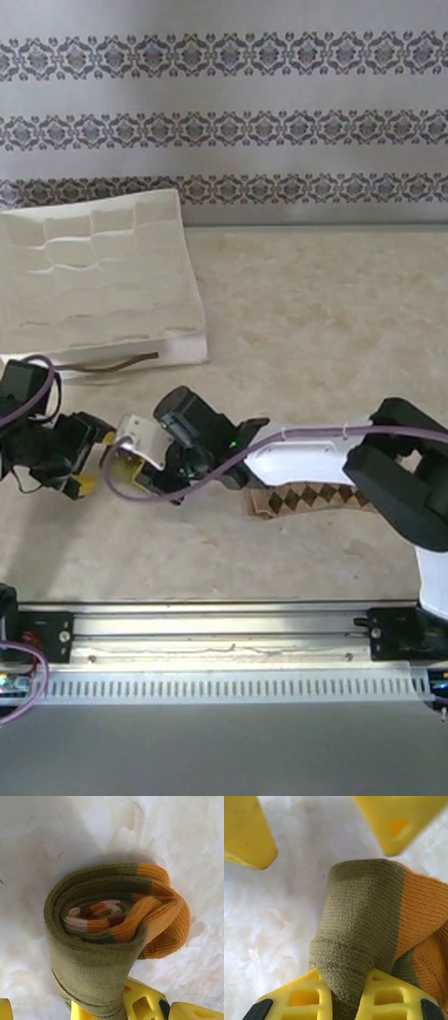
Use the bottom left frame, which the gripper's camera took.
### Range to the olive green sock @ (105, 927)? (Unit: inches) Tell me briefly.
Roughly 4.5 inches from the viewpoint.

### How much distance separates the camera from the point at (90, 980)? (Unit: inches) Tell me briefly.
4.6 inches or so.

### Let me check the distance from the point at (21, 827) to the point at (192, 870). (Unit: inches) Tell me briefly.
I'd say 5.0 inches.

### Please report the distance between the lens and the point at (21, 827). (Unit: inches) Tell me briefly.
Approximately 4.1 inches.

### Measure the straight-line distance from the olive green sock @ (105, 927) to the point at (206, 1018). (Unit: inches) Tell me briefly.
Somewhere around 2.2 inches.

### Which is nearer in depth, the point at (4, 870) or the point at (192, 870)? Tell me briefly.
The point at (4, 870), by the look of it.

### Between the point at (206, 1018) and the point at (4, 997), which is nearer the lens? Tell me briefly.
Looks like the point at (206, 1018).

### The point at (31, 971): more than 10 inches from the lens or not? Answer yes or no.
no

